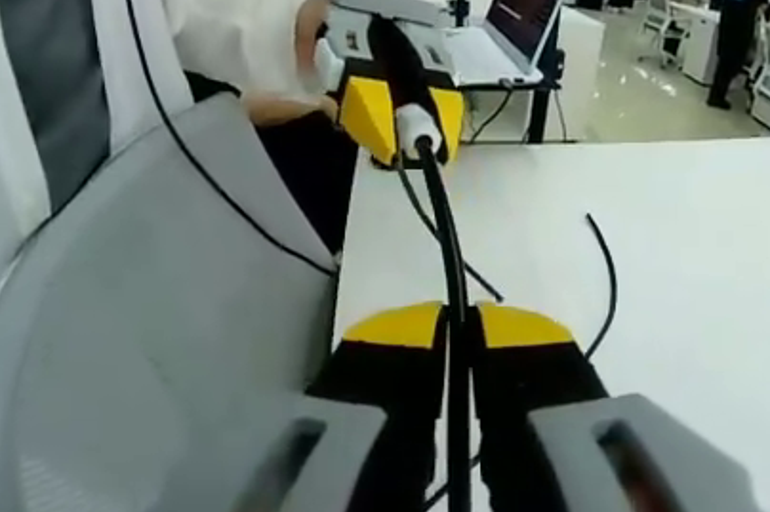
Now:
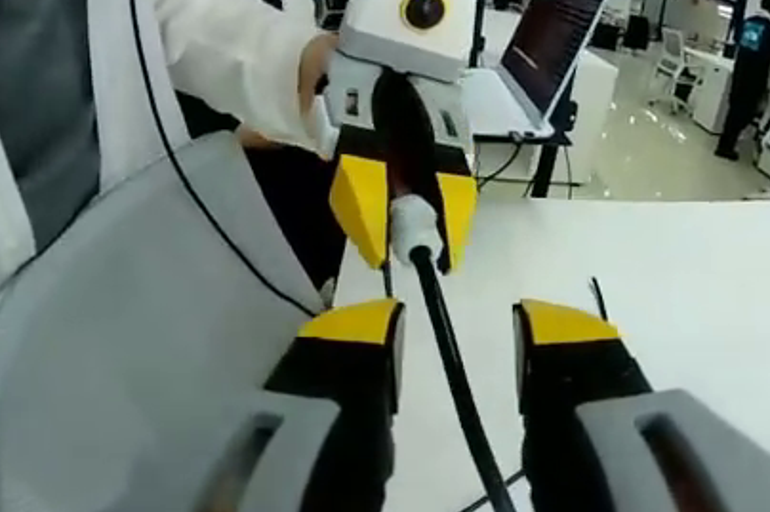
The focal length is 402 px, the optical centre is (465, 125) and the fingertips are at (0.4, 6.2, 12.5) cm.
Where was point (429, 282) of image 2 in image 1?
[431, 169]
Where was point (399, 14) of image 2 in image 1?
out of view
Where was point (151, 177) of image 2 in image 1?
[156, 142]
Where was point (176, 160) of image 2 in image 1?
[174, 129]
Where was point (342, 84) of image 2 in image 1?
[340, 28]
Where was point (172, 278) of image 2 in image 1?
[183, 240]
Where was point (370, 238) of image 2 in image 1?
[381, 136]
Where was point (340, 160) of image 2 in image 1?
[348, 82]
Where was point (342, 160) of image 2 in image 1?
[350, 81]
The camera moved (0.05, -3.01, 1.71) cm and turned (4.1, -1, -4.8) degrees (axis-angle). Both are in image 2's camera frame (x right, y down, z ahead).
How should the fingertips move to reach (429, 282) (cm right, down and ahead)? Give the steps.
Match in image 1: (431, 169)
Lens distortion: too large to triangulate
Estimated depth ≈ 14.0 cm
Right of the camera ≈ -1.3 cm
Down from the camera ≈ 5.8 cm
Offset = (right, down, depth) − fingertips = (-1.3, 5.8, 14.0) − (0.4, 6.2, 12.5) = (-1.7, -0.4, 1.5) cm
If I closed now, would that point be between the fingertips? maybe
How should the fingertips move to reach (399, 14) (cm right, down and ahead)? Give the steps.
Match in image 1: out of view, so can't triangulate
Estimated depth ≈ 20.8 cm
Right of the camera ≈ -3.6 cm
Down from the camera ≈ -6.0 cm
Offset = (right, down, depth) − fingertips = (-3.6, -6.0, 20.8) − (0.4, 6.2, 12.5) = (-4.0, -12.2, 8.3) cm
If I closed now, would that point be between the fingertips? no
